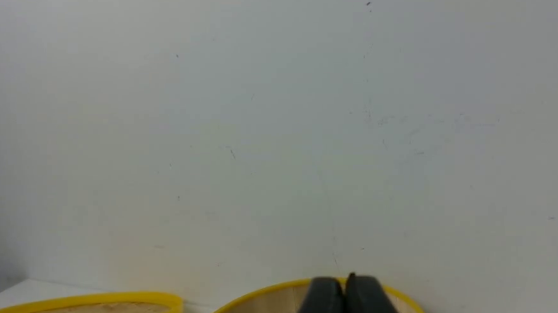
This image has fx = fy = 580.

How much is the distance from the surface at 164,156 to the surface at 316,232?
9.6 in
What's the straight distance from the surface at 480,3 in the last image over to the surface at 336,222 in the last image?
12.1 in
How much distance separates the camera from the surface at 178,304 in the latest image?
32.3 in
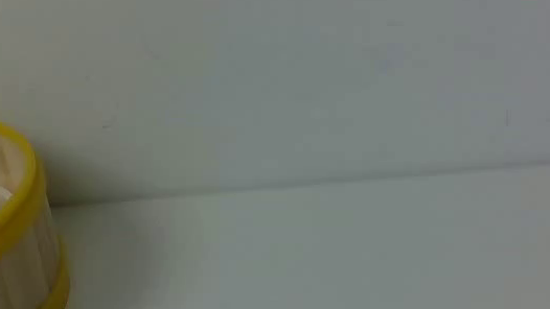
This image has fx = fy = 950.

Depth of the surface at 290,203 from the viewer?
23.9 in
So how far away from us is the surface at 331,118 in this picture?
24.0 in
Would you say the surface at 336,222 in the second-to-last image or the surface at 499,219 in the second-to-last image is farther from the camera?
the surface at 336,222 in the second-to-last image
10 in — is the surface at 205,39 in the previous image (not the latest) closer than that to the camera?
no
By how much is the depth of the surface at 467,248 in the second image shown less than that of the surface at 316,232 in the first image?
8.2 in
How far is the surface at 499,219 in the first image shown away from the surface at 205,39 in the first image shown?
16.3 in
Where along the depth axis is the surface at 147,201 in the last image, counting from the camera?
24.9 in
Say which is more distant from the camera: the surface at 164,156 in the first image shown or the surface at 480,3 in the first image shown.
the surface at 164,156 in the first image shown
